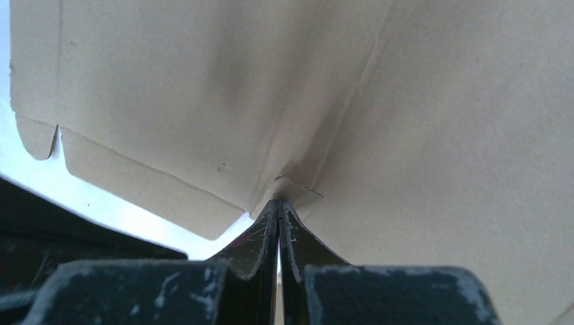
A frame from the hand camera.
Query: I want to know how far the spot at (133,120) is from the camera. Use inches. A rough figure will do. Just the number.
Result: 7
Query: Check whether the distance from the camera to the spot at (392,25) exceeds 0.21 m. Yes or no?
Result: no
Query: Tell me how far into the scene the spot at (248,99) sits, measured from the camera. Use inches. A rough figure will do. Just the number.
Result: 6
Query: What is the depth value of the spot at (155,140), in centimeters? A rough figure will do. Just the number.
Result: 17
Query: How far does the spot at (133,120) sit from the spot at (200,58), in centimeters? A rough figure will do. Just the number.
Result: 6
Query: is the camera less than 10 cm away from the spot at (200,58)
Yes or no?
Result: no
